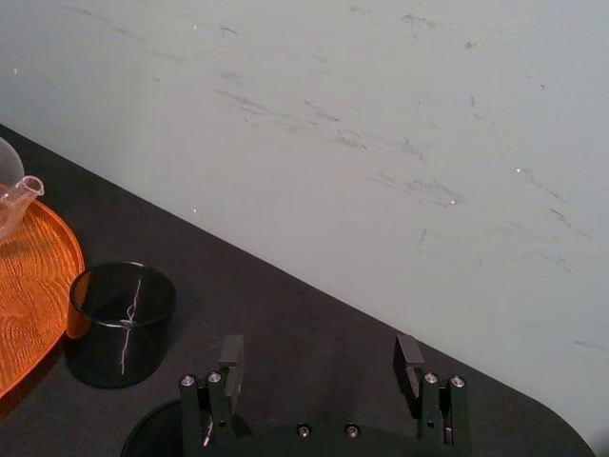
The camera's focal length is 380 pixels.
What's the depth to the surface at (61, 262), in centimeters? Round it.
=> about 32 cm
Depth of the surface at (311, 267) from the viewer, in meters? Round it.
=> about 0.44 m
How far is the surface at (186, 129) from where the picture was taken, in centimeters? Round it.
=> about 43 cm
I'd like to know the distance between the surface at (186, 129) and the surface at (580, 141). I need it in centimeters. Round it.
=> about 39 cm
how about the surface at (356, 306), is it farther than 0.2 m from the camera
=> yes
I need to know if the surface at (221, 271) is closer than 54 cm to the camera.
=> yes
